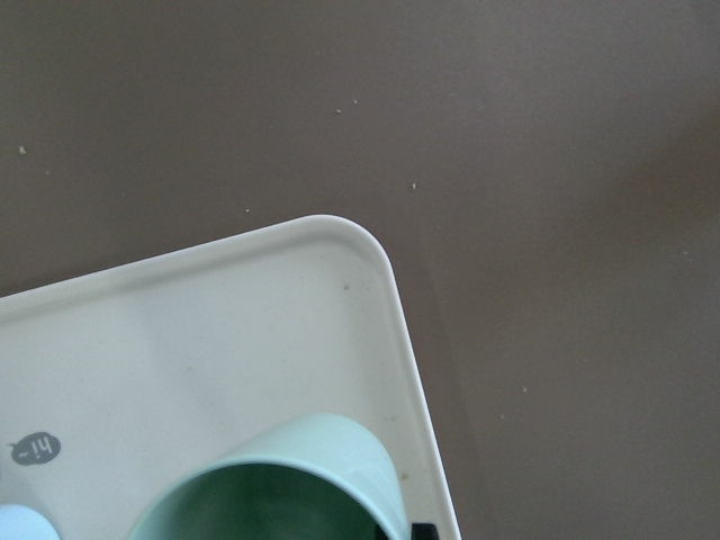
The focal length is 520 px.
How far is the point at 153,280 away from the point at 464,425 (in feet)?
0.56

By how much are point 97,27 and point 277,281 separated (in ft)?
0.55

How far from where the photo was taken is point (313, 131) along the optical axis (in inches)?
10.24

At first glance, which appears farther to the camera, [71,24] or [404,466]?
[71,24]

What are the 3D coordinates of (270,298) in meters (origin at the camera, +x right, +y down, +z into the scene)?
(-0.045, 0.015, 0.258)

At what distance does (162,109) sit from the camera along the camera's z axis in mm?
269

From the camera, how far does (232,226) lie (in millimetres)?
263

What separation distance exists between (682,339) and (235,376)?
0.695 feet

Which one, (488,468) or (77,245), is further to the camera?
(77,245)

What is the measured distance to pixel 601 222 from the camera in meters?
0.24

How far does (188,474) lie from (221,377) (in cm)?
5.1

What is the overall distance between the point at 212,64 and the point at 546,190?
0.587ft

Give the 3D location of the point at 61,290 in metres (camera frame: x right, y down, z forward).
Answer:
(-0.154, 0.012, 0.267)

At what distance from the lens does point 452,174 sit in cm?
25.2

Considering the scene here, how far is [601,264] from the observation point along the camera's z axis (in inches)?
9.55

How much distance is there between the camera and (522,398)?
24.5 cm

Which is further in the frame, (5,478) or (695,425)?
(5,478)

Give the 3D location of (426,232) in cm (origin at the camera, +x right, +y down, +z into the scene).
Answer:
(3.2, -1.7, 25.2)

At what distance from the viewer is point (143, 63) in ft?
0.89

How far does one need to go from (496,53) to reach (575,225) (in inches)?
3.58

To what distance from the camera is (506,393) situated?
24.6cm
